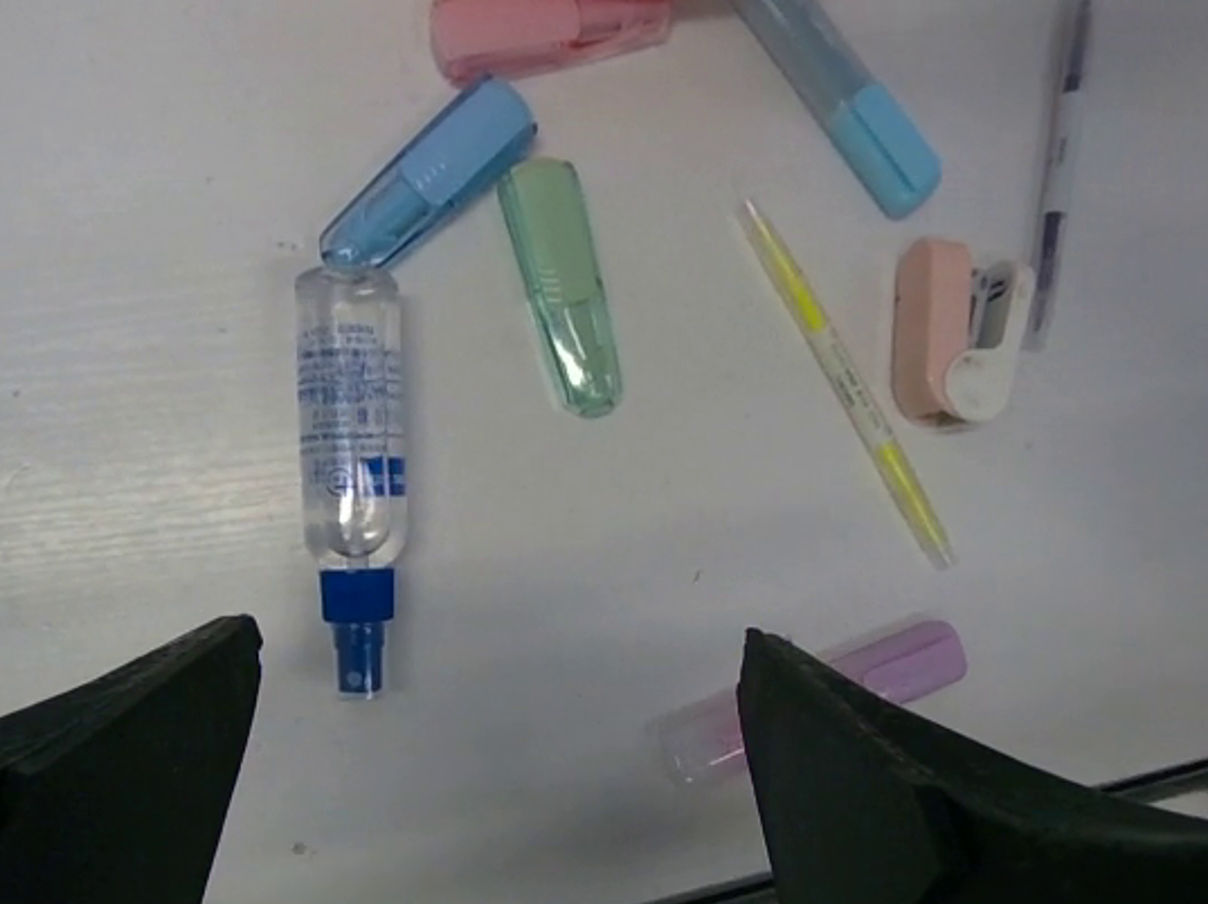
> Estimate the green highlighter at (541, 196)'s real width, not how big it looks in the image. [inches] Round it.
1in
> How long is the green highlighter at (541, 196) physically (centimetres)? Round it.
9cm
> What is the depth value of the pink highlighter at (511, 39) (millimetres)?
287mm
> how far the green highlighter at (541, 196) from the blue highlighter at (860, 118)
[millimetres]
121mm
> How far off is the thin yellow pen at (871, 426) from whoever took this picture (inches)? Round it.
13in
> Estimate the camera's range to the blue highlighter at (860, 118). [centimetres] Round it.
31cm
